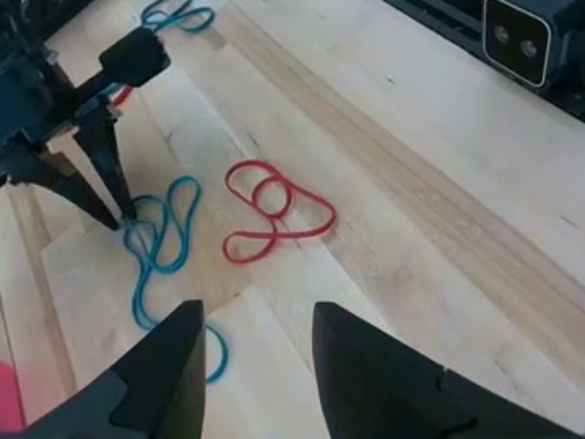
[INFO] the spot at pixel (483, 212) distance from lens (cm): 28.4
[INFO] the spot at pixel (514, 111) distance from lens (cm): 30.8
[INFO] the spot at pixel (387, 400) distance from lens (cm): 7.3
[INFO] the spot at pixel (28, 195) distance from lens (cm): 42.9
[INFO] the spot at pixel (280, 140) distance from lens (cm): 35.8
